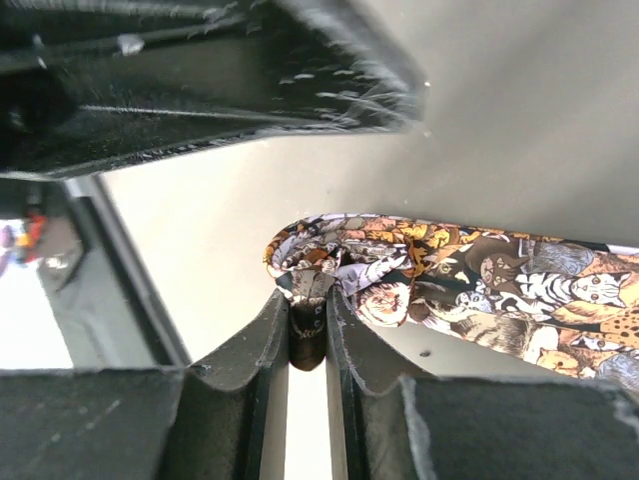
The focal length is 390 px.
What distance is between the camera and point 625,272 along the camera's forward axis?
11.9 cm

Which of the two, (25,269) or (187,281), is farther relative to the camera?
(25,269)

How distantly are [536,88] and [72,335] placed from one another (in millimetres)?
403

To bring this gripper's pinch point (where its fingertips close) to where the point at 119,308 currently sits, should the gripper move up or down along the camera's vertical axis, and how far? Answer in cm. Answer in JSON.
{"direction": "down", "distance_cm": 3.2}

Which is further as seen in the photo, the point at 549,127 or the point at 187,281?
the point at 187,281

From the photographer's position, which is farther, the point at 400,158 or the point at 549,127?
the point at 400,158

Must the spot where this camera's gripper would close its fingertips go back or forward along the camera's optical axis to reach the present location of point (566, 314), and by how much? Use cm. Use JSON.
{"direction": "back", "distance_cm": 1.9}

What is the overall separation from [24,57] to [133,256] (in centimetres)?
25.5

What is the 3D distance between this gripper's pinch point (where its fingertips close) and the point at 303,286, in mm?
22

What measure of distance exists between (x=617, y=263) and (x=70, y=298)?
400 millimetres

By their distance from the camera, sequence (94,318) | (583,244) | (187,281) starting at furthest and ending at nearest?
(94,318) > (187,281) > (583,244)

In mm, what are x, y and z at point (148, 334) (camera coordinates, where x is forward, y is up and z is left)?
(296, -69, 130)

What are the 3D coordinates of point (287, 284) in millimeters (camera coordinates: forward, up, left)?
(130, -14, 11)

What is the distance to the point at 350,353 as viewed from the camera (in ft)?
0.284

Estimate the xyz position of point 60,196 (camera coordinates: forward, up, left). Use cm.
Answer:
(33.8, 4.1, 22.6)

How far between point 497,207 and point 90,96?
0.139 m

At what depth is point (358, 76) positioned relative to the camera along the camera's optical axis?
0.069 metres

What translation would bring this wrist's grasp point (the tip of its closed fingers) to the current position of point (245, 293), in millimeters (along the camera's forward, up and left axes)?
(86, -10, 41)

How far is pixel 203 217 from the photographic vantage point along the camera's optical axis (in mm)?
250

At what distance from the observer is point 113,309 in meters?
0.315

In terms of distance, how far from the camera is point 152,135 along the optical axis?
7.7 centimetres

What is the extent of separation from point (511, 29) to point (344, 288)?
0.115 meters

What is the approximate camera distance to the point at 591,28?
0.131 meters

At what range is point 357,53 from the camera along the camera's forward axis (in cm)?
6.5

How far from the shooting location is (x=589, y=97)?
133 millimetres

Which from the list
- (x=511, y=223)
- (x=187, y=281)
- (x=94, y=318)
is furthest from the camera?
(x=94, y=318)

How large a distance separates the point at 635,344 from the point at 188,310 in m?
0.239
